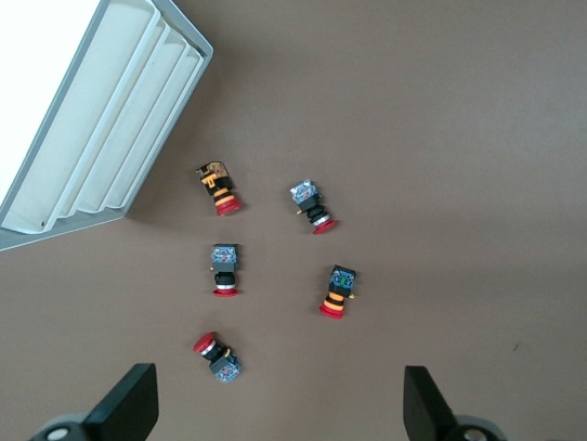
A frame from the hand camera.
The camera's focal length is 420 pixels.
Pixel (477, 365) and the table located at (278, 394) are 0.326 m apart.
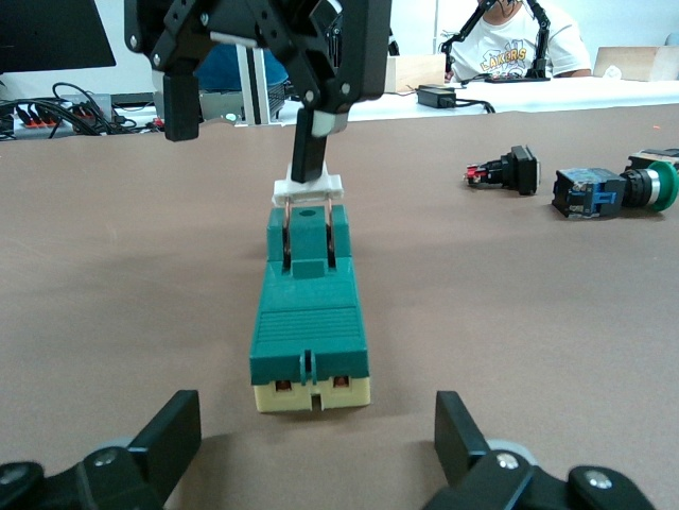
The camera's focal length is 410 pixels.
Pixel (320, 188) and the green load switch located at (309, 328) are 0.099 m apart.
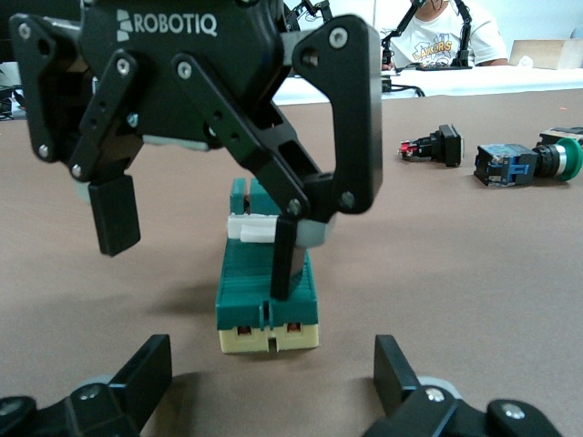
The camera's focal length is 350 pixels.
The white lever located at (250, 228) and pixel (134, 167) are 0.292 m apart.
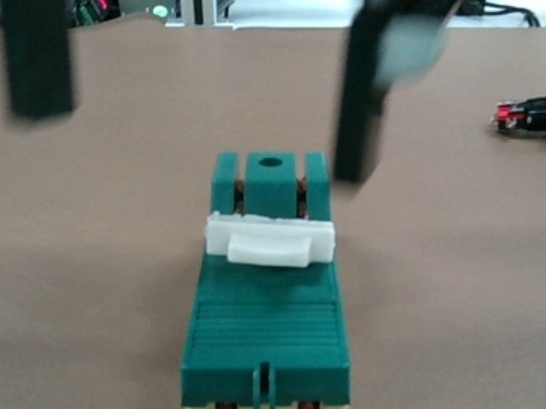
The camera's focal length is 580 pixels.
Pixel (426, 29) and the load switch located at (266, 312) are 0.094 m apart.
